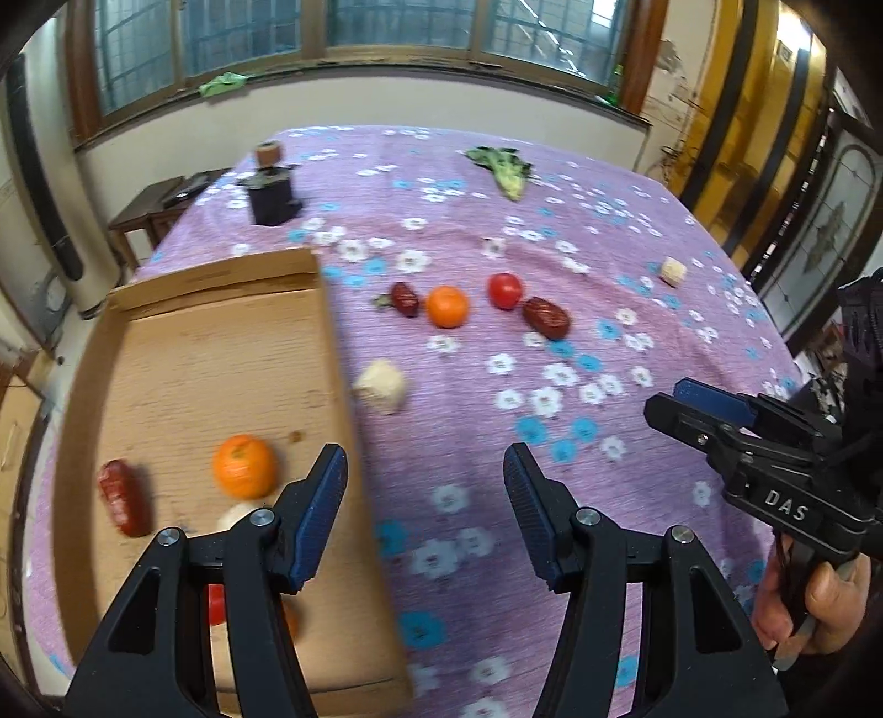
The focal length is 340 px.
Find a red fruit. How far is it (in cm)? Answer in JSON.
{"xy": [504, 288], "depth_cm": 26.5}
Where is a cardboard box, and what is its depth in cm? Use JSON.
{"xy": [197, 357], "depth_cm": 21.7}
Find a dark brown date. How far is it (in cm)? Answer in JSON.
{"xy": [547, 317], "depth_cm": 25.4}
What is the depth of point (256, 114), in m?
0.956
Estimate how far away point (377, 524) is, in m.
0.173
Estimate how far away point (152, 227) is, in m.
0.954
